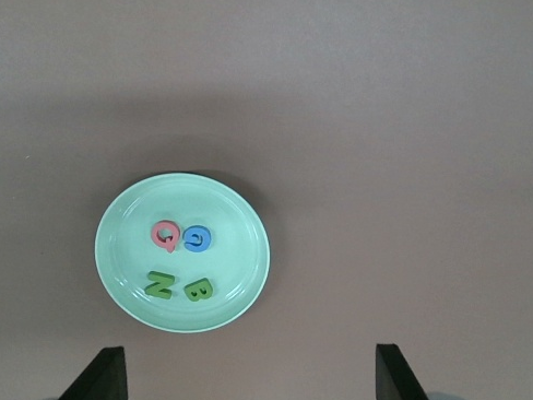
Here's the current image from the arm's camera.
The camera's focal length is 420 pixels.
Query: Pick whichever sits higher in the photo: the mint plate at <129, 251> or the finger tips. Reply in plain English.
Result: The mint plate at <129, 251> is higher in the photo.
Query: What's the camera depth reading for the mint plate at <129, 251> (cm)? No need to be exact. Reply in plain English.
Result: Along the camera's viewing axis, the mint plate at <129, 251> is 50 cm out.
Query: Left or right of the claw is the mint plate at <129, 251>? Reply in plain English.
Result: With respect to the fingers, the mint plate at <129, 251> is located on the left.
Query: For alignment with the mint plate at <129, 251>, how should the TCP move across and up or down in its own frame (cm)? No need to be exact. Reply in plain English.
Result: The alignment correction needed for the mint plate at <129, 251> in the gripper's frame is 16 cm to the left and 4 cm down.
